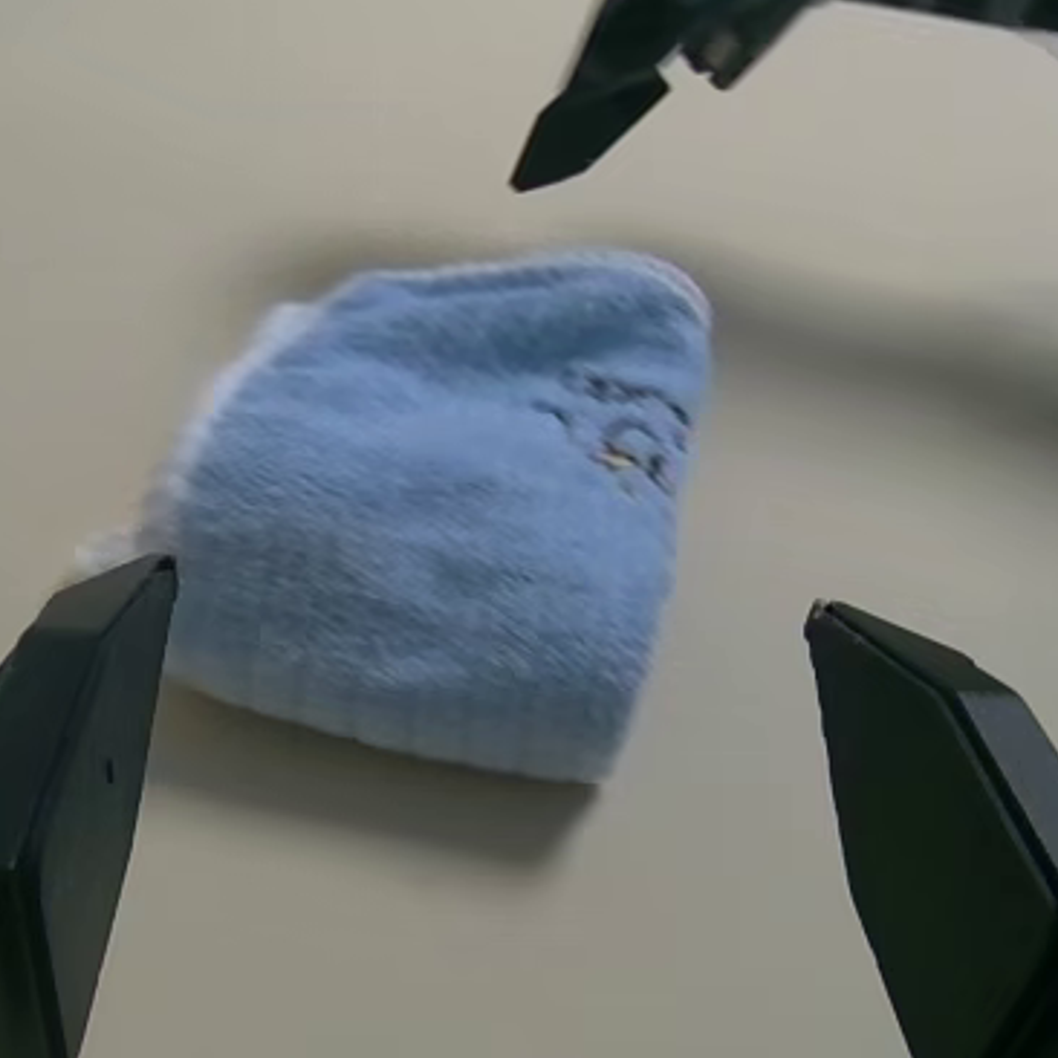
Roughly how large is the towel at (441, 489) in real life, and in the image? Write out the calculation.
Real size ≈ 12.4 cm
Edge pixels: (180, 440), (674, 533)
Size in pixels = √((674 - 180)² + (533 - 440)²) = 503 px
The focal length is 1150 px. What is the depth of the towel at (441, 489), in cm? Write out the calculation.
Distance from the camera = focal length × real size / size in pixels = 1150 × 12.4 / 503 = 28.3 cm
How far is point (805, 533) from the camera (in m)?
0.333
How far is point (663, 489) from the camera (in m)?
0.292
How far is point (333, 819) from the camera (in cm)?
26.2
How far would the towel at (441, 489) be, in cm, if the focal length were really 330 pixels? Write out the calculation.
Distance from the camera = focal length × real size / size in pixels = 330 × 12.4 / 503 = 8.1 cm
